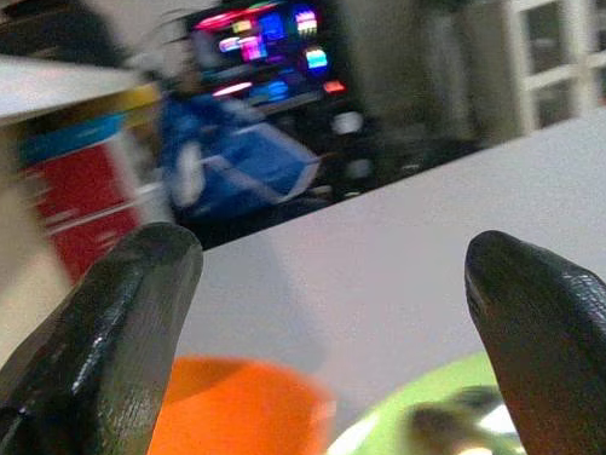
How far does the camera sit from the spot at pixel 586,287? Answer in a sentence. The camera depth at the spot at pixel 586,287 is 2.8 inches.
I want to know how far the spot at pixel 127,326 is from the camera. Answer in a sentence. The distance between the lens and the spot at pixel 127,326 is 2.6 inches.
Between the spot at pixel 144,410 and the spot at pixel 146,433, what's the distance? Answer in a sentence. Measured point to point, the spot at pixel 144,410 and the spot at pixel 146,433 are 0.2 inches apart.
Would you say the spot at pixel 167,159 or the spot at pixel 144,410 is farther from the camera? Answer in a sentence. Of the spot at pixel 167,159 and the spot at pixel 144,410, the more remote from the camera is the spot at pixel 167,159.
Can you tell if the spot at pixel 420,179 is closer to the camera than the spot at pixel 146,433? No.
